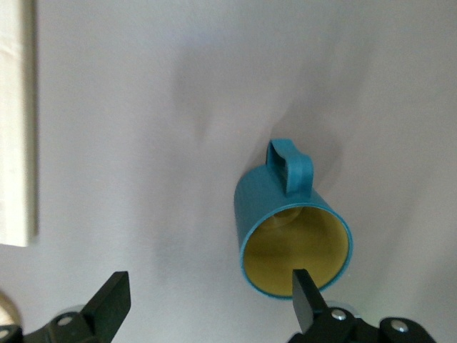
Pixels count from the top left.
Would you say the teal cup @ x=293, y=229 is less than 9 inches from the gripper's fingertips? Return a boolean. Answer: true
